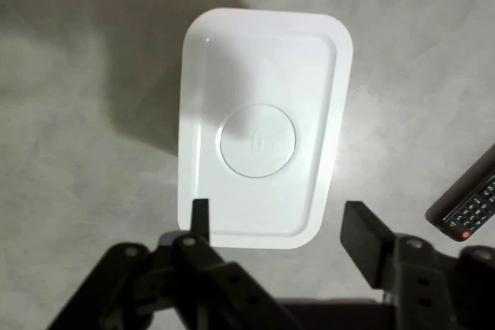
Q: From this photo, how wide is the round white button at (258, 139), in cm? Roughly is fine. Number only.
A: 5
